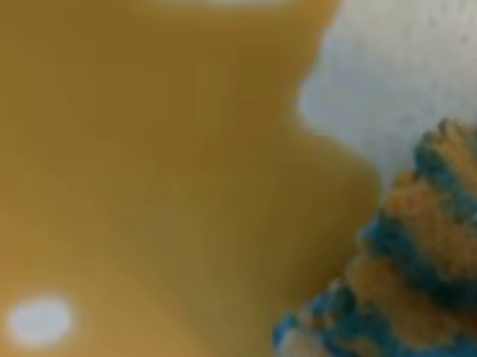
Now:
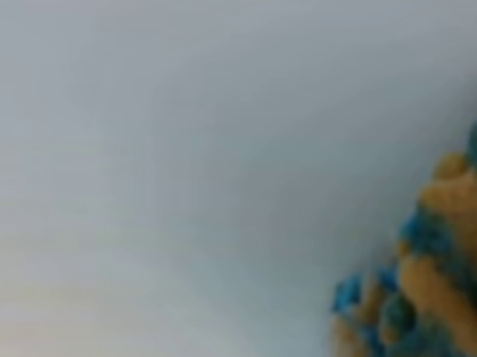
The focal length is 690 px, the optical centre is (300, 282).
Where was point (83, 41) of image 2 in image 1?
out of view
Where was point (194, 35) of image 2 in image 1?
out of view
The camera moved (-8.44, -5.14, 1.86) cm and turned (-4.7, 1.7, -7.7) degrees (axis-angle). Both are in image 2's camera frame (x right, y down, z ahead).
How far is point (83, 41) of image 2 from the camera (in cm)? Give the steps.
Match in image 1: out of view, so can't triangulate
Depth by eye ≈ 12.2 cm
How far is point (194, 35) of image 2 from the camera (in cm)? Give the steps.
Match in image 1: out of view, so can't triangulate
Depth by eye ≈ 12.6 cm
